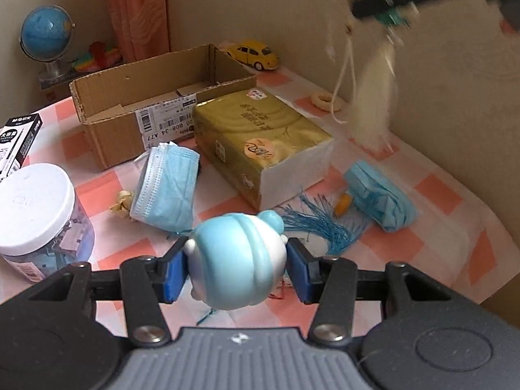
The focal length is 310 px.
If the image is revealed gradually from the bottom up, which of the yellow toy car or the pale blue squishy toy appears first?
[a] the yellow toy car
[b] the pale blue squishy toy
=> b
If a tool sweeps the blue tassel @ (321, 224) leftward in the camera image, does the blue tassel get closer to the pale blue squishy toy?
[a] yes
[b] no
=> a
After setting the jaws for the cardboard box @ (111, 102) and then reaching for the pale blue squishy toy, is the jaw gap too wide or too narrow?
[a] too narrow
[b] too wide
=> b
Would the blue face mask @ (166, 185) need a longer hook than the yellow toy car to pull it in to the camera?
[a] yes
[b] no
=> b
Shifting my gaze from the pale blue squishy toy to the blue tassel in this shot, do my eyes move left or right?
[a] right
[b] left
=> a
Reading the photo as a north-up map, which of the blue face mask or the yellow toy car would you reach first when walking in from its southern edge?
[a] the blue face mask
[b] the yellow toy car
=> a
